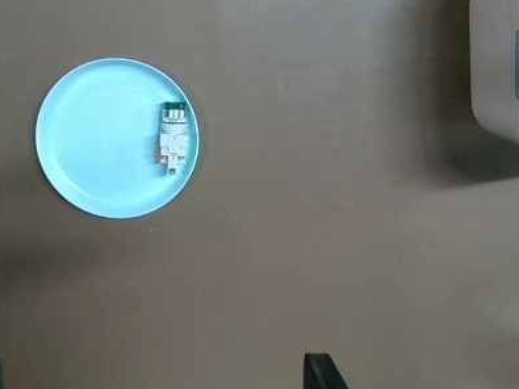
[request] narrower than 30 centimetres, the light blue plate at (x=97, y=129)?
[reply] yes
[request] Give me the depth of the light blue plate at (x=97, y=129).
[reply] roughly 58.7 centimetres
